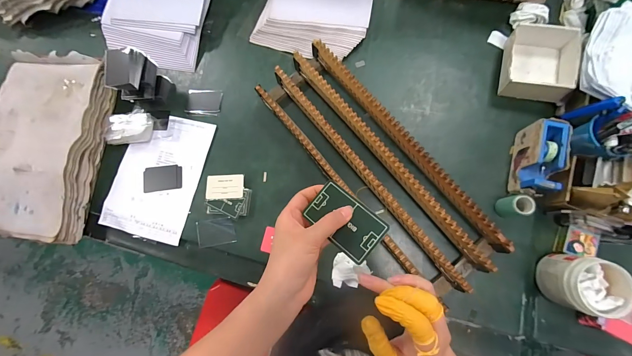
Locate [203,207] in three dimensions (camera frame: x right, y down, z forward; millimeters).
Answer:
(-256, 67, 622)

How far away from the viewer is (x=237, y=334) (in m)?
0.27

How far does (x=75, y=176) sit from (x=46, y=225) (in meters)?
0.12

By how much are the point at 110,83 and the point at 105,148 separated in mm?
173

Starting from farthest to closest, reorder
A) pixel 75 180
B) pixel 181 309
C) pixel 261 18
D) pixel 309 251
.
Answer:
pixel 181 309
pixel 261 18
pixel 75 180
pixel 309 251

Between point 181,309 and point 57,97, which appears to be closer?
point 57,97

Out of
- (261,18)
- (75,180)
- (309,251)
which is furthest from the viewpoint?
(261,18)

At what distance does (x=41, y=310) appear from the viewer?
140.1cm

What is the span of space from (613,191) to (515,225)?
0.16 metres

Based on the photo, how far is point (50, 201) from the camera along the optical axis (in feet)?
1.94

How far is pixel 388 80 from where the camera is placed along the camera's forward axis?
25.11 inches

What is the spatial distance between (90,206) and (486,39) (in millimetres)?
1009

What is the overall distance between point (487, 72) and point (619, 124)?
0.25 meters

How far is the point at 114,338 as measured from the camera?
1311 millimetres

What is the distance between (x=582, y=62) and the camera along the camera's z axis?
0.53 metres

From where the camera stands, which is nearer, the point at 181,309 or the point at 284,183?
the point at 284,183

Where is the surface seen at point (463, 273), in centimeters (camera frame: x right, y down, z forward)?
(28.9, 18.7, 53.6)

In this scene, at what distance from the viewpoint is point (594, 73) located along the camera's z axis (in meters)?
0.51

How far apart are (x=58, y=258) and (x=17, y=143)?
3.891 feet

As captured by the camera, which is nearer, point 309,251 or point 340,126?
point 309,251

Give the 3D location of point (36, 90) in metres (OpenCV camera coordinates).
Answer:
(-0.676, -0.211, 0.664)

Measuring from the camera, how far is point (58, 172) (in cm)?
58.1

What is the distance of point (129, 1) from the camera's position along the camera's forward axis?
74.0cm
